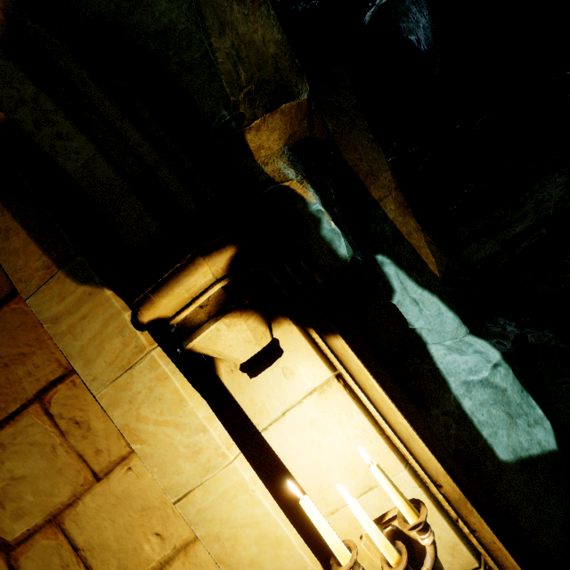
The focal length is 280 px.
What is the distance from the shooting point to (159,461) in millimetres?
1454

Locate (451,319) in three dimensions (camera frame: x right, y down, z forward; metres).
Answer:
(1.55, 0.32, 2.65)

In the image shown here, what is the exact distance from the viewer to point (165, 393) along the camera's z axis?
145 cm

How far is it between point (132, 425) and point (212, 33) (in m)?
2.20

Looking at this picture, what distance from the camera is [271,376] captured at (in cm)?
138

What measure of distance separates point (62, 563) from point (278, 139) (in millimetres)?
2594

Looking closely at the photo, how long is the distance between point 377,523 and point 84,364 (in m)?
1.63

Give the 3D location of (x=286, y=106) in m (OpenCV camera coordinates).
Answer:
(0.01, -1.11, 1.77)

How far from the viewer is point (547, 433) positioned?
2389 mm

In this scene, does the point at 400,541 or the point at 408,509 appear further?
the point at 400,541

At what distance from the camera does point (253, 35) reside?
6.04 feet

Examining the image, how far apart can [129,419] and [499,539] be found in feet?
6.45

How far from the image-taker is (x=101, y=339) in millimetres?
1470

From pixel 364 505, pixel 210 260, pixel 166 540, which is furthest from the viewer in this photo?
pixel 166 540

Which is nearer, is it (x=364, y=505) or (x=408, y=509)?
(x=408, y=509)

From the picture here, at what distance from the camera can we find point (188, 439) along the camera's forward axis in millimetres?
1442

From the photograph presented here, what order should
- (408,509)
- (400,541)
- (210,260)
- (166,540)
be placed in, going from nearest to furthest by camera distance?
(210,260), (408,509), (400,541), (166,540)

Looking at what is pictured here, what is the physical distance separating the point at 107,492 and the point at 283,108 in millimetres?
2356

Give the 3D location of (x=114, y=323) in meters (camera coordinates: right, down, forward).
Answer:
(-0.88, 0.20, 1.46)

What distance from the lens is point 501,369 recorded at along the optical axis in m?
2.44

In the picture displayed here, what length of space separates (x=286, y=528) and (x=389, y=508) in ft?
1.69

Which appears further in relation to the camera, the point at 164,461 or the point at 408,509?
the point at 164,461

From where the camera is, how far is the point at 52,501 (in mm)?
1448
